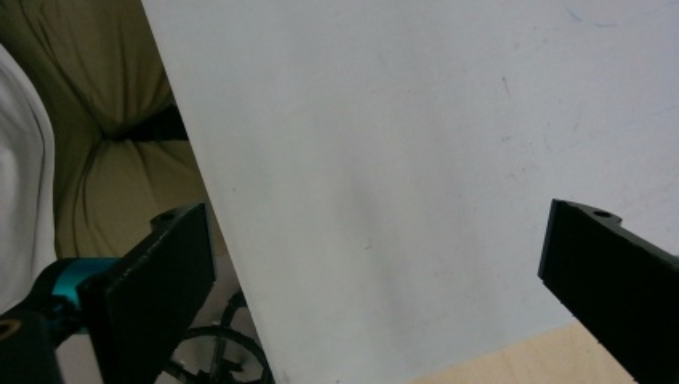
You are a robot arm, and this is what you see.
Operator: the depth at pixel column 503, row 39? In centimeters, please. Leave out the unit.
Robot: 26.0
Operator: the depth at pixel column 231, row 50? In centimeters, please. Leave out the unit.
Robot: 26.4
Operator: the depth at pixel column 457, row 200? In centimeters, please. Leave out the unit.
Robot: 25.8
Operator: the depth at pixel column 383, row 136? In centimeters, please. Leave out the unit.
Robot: 26.0
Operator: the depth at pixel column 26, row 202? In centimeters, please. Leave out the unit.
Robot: 32.3
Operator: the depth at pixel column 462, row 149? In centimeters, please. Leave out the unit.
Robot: 25.9
